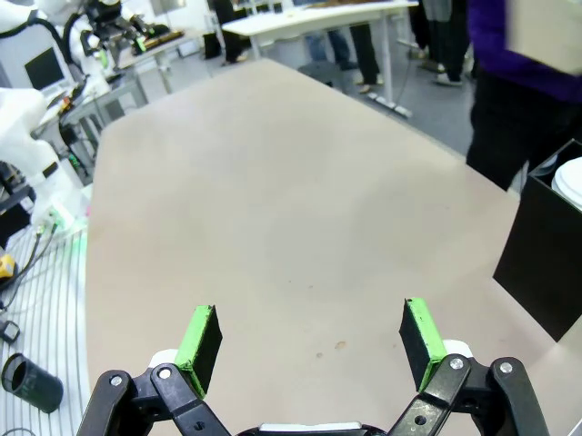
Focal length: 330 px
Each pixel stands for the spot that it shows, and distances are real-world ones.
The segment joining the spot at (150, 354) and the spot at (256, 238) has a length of 0.201 meters.
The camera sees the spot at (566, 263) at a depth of 0.208 meters.
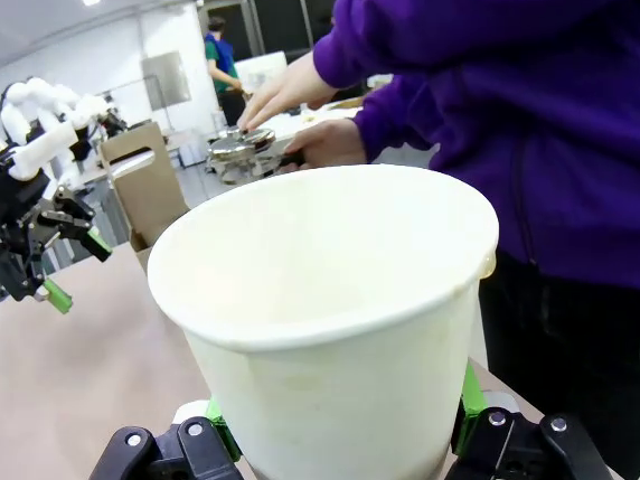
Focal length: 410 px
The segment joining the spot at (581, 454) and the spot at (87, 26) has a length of 6.625 meters.
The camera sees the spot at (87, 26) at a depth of 4.715 meters.
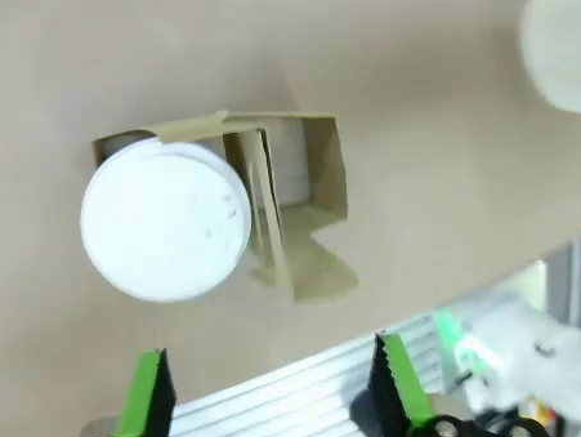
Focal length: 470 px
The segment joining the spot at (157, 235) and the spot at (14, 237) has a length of 0.228 meters.
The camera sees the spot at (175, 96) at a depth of 0.393 meters.
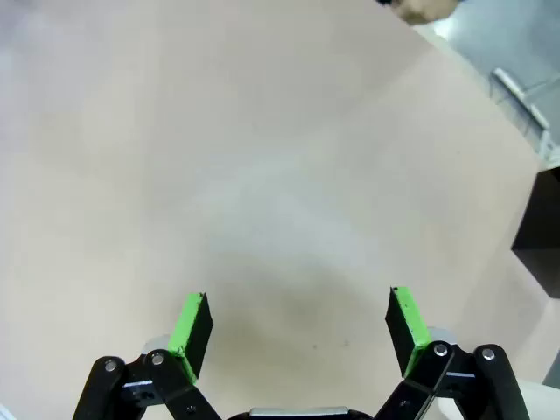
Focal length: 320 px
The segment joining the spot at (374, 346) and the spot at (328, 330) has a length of 0.046 meters.
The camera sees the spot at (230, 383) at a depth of 0.236 meters.
